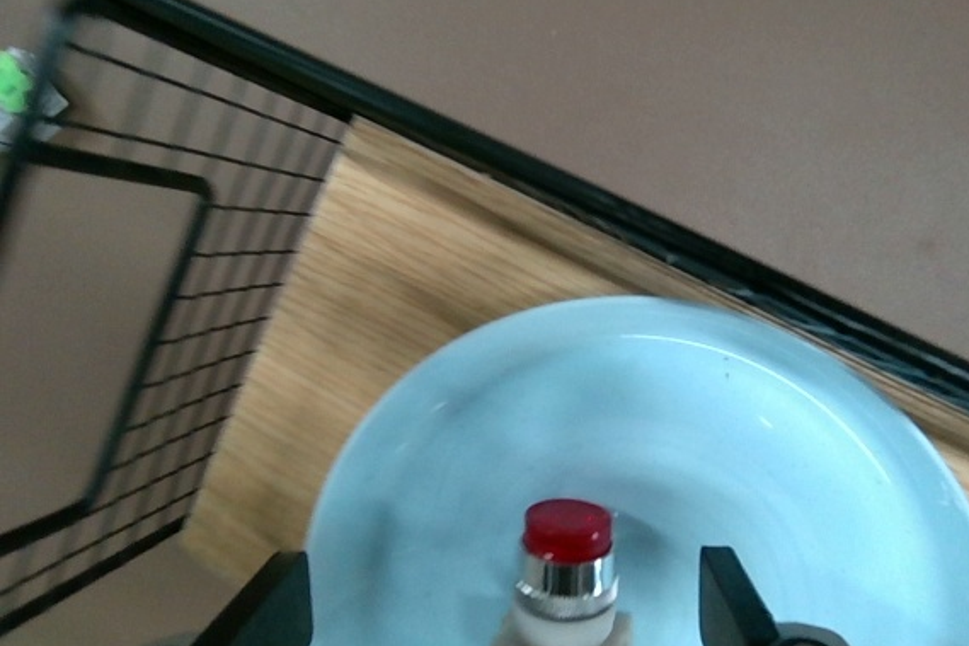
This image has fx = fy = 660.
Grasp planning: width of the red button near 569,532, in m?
0.022 m
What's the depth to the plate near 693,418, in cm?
18.4 cm
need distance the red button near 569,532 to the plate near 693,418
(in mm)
47 mm
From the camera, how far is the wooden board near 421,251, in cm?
19.5 cm
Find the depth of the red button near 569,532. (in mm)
171 mm
